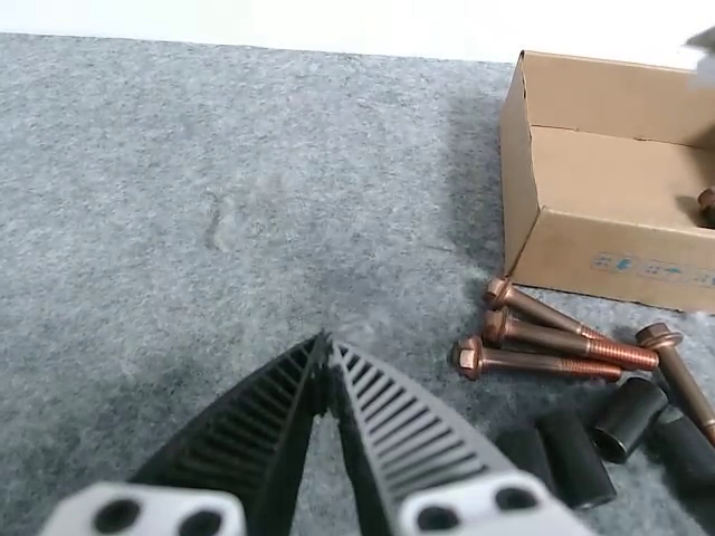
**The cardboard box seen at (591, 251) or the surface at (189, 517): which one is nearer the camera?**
The surface at (189, 517).

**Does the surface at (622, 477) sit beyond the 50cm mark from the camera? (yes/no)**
No.

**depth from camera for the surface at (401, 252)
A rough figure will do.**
11in.

